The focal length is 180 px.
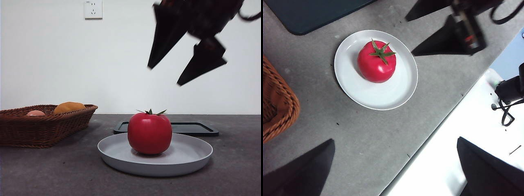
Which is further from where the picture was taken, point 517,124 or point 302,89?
point 517,124

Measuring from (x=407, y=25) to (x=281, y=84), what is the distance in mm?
336

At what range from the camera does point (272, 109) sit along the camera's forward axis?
1.039 ft

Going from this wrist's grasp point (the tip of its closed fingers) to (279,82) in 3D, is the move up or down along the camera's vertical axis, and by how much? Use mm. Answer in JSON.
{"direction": "up", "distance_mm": 53}

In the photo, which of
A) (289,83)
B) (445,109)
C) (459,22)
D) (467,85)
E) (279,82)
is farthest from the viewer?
(467,85)

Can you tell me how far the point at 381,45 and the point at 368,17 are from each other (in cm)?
12.1

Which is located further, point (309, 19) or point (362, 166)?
point (309, 19)

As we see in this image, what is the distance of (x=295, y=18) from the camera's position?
0.377 meters

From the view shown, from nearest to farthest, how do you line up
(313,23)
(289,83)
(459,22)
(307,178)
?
(307,178) → (459,22) → (289,83) → (313,23)

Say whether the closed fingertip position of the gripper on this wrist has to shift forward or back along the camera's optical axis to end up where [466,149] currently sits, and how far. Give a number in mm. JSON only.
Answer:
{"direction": "back", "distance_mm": 17}

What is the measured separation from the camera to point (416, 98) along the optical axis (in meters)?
0.439

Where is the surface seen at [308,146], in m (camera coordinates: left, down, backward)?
(0.156, 0.085, -0.329)

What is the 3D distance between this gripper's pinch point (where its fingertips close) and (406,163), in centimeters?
28.5

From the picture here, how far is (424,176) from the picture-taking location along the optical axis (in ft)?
1.280

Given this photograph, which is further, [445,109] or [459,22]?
[445,109]

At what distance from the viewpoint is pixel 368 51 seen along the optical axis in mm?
362

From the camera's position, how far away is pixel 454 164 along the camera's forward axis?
0.424 m

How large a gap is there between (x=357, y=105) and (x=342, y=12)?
0.217 metres

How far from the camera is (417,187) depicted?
0.379 m

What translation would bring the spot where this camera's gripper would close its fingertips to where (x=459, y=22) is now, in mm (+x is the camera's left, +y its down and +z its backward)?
(-75, -121, -104)

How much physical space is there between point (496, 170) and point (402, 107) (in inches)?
13.38

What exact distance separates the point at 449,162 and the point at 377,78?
0.816 ft

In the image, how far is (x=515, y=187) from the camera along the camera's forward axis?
0.227 ft

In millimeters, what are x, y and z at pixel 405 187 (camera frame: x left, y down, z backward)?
(-18, 177, -370)

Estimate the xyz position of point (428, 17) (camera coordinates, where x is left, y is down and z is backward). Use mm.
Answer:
(-91, -227, -526)

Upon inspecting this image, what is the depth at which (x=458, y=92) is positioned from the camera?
489mm

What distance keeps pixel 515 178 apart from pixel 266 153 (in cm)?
35.3
